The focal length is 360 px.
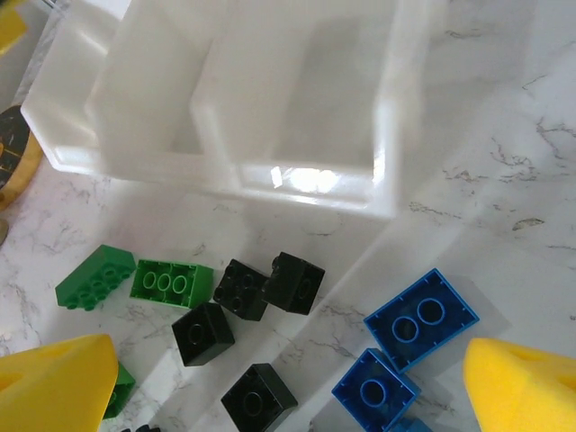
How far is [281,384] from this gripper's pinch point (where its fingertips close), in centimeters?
13.7

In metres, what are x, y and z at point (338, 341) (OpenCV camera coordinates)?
(0.031, 0.075, 0.216)

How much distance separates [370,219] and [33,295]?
364mm

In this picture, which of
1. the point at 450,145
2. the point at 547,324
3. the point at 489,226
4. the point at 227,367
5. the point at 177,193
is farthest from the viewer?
the point at 177,193

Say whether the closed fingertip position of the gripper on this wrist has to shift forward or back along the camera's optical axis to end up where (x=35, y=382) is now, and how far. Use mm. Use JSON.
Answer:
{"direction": "back", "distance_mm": 27}

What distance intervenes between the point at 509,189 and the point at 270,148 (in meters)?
0.169

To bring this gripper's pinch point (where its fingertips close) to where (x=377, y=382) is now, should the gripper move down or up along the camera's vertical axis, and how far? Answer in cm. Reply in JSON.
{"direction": "down", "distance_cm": 4.7}

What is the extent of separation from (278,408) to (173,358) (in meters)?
0.106

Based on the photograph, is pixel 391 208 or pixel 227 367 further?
pixel 227 367

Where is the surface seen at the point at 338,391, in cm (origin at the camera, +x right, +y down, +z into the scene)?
(2.7, 9.2, 18.7)

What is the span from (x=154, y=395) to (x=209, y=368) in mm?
54

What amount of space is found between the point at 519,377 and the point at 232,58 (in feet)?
0.762

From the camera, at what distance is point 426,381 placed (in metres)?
0.189

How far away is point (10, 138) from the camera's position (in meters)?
0.476

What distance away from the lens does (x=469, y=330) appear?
7.35 inches

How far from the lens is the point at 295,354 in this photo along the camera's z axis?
226 millimetres

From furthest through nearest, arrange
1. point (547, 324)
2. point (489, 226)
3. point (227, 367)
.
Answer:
point (227, 367) → point (489, 226) → point (547, 324)

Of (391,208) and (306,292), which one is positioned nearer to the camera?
(391,208)

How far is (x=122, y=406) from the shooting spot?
0.902 ft

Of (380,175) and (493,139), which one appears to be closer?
(380,175)

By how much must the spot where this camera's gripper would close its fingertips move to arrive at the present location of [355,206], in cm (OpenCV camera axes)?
(3.8, -4.3, 10.9)

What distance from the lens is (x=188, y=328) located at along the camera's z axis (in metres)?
0.243

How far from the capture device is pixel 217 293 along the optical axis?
241 mm

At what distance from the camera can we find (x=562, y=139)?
0.639ft

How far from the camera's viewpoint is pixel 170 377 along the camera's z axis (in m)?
0.264

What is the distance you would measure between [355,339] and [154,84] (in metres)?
0.276

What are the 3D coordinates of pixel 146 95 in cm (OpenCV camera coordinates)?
(-12.7, -11.1, 31.6)
